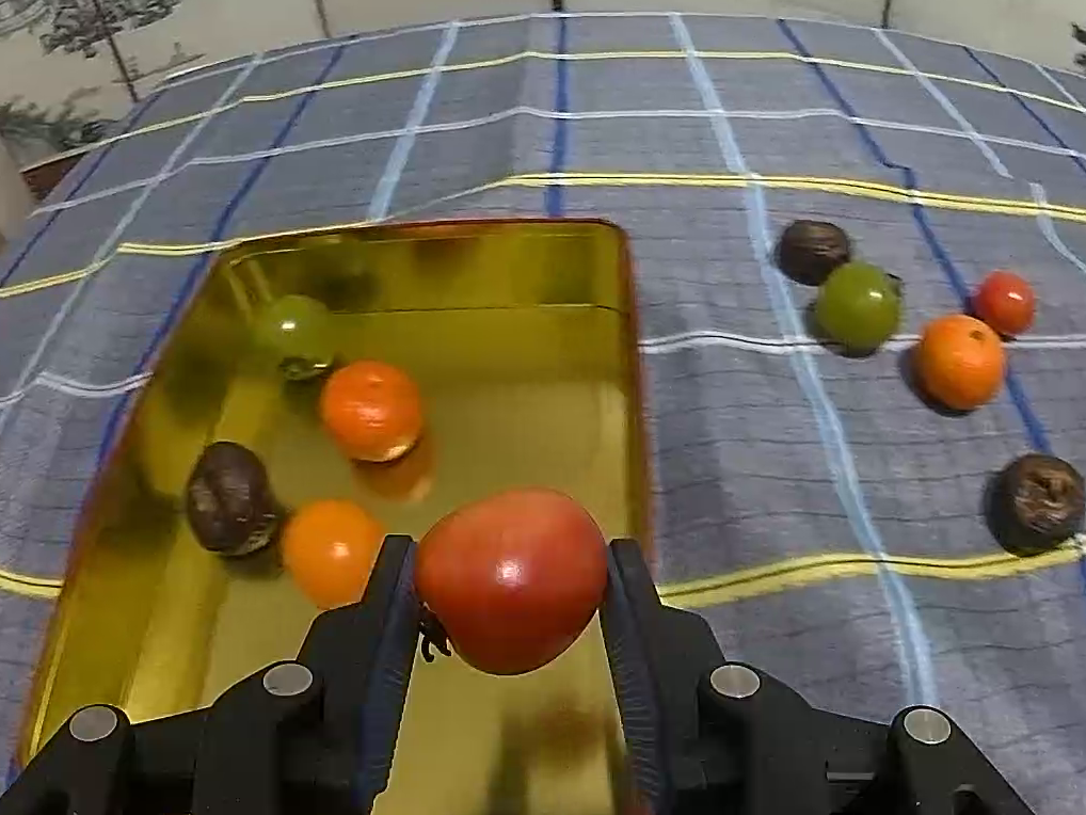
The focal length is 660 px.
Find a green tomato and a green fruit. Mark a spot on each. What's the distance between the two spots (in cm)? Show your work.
Green tomato: at (293, 330), depth ≈ 25.7 cm
Green fruit: at (857, 310), depth ≈ 23.8 cm
Difference in the image plane ≈ 22.8 cm
Depth difference = 25.7 − 23.8 = 1.9 cm
Distance = √(difference in the image plane² + depth difference²) = √(22.8² + 1.9²) = 22.9 cm
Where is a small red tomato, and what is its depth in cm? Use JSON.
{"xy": [1005, 301], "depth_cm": 23.5}
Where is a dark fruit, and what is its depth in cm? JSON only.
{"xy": [228, 502], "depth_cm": 21.0}
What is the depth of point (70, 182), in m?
0.47
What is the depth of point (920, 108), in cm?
39.7
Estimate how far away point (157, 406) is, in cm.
22.3
